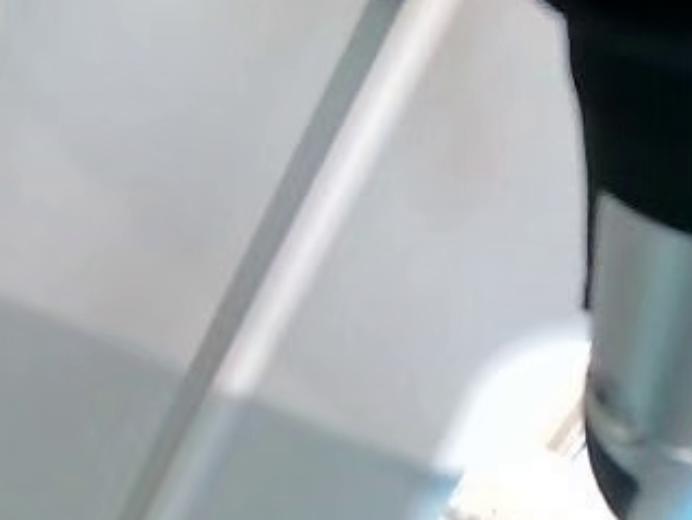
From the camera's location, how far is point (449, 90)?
0.160 metres

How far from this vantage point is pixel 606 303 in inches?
3.05

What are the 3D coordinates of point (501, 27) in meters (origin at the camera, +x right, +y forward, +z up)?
(0.036, 0.153, 0.054)

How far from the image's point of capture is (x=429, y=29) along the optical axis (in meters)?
0.157

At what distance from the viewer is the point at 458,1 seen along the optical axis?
0.154m

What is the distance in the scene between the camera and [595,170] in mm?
69

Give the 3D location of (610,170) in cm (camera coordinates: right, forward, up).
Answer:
(2.6, 6.6, 0.9)

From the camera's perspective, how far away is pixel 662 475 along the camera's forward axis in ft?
0.278

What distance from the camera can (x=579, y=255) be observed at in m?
0.159

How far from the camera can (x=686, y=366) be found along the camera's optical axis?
0.073 meters

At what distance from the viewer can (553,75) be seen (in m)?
0.151

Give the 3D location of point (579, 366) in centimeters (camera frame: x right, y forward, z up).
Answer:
(5.5, 16.0, -2.5)
